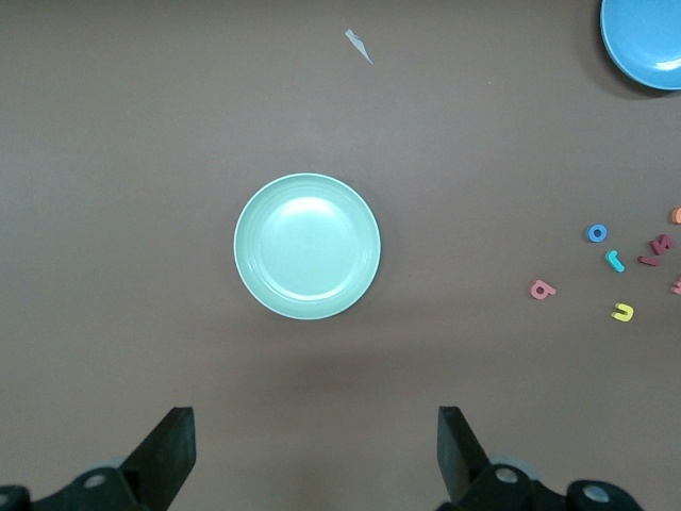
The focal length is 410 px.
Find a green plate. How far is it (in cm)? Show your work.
Pixel: (308, 247)
Endpoints: (233, 246), (381, 246)
Size in the image = 381 - 233 = 148 px
Real size: about 19.8 cm
Depth = focal length * real size / size in the image = 410 * 19.8 / 148 = 54.9 cm
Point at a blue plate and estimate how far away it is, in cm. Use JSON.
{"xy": [649, 38], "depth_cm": 54.4}
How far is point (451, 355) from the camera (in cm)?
59.4
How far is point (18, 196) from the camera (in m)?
0.572
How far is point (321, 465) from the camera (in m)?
0.612
